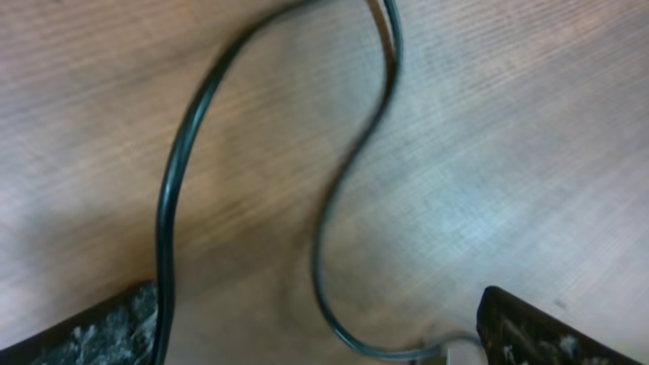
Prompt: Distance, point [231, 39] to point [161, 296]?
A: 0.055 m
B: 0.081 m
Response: B

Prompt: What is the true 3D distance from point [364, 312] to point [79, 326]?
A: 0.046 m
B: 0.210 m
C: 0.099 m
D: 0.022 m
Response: C

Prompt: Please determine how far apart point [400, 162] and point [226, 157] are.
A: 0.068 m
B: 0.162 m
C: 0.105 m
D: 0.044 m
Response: A

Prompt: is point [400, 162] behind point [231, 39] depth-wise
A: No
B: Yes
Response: B

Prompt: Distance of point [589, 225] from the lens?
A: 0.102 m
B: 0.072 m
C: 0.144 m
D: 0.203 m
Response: D

